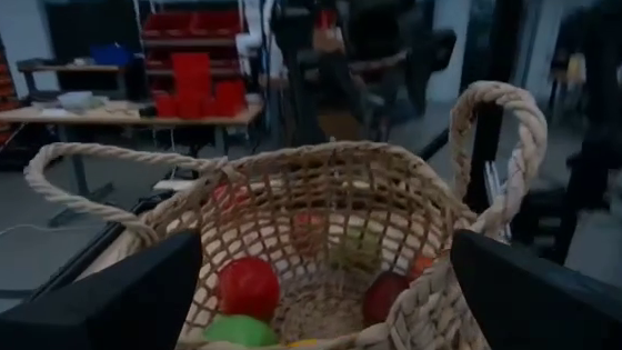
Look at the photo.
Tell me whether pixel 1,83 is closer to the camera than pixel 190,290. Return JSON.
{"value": false}
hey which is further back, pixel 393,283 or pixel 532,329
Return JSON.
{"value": "pixel 393,283"}
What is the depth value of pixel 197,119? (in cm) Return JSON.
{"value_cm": 230}
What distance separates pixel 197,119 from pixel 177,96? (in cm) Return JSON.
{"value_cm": 19}
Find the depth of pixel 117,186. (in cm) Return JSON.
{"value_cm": 340}
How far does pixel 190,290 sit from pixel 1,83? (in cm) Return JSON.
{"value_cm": 570}
